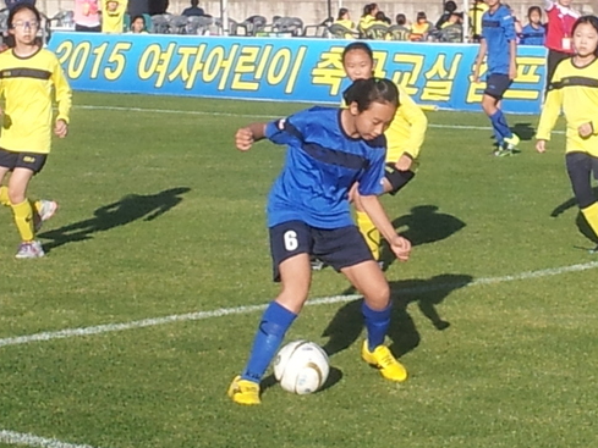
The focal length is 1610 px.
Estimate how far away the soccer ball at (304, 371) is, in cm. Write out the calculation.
Opposite edges: (272, 367), (330, 367)
True span ≈ 28.3 cm
Apparent span = 330 - 272 = 58 px
Depth = focal length * true span / apparent span = 1610 * 28.3 / 58 = 785.6 cm
